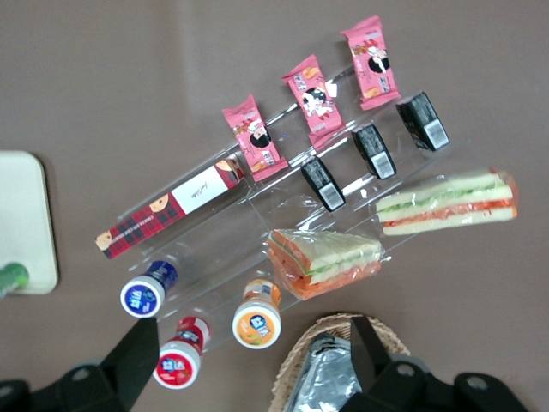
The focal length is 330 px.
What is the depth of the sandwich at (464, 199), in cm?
35.3
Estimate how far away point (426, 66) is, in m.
0.530
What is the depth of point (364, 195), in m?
0.571
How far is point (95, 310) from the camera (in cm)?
63.9
